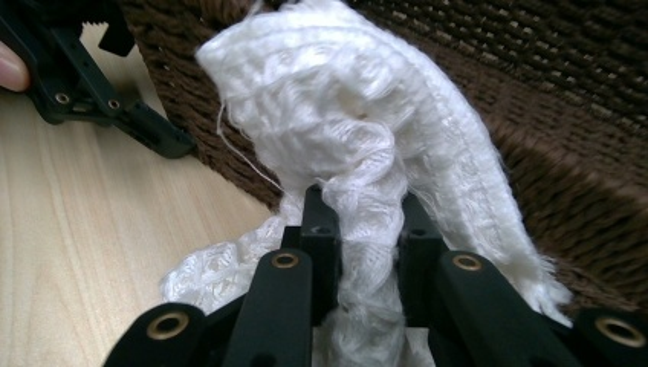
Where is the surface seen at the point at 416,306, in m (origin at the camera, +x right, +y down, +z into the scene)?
(0.022, 0.029, 0.078)

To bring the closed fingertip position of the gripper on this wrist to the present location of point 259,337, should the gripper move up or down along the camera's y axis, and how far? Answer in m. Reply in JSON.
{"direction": "down", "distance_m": 0.017}

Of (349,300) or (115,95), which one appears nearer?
(349,300)

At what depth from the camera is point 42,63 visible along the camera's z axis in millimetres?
159

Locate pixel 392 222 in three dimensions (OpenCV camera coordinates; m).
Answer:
(0.017, 0.010, 0.081)

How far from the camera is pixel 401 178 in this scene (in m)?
0.088

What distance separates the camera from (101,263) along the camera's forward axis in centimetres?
17.2

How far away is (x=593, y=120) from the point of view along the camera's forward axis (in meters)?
0.279

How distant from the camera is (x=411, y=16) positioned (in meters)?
0.324

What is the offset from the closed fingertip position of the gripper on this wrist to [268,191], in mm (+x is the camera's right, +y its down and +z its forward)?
(-40, -2, 74)

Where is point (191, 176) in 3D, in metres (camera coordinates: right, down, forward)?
(-0.084, -0.004, 0.212)

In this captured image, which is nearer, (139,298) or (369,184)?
(369,184)

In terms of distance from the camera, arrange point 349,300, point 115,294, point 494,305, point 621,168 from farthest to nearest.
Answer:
1. point 621,168
2. point 115,294
3. point 349,300
4. point 494,305

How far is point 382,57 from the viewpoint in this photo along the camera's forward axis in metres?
0.081

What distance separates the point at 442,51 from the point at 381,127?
0.277 m

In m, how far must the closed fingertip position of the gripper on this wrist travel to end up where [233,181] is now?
0.114

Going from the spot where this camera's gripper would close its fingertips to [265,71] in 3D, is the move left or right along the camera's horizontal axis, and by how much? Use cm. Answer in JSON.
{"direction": "left", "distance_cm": 2.4}

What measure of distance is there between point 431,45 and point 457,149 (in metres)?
0.277

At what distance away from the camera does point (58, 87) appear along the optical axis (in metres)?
0.163

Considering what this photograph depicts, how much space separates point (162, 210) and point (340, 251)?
0.151m

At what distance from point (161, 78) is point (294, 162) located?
4.83 inches

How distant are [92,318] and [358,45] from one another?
17.1 centimetres

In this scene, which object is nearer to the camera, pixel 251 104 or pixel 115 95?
pixel 251 104

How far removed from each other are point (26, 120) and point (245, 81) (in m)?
0.228

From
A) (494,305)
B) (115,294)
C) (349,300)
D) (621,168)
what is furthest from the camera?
(621,168)

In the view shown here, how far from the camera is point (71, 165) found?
0.206 meters

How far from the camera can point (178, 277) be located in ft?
0.315
